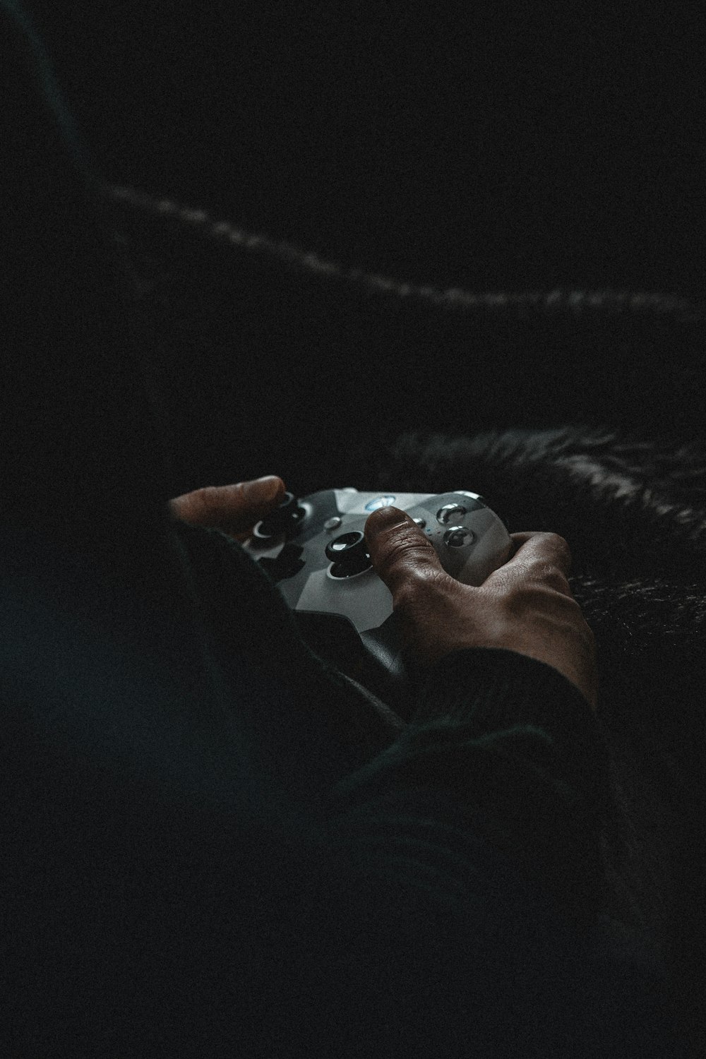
**Question:** Range to the game controller at (351, 580) in millimeters? Return JSON.
**Answer:** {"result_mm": 362}

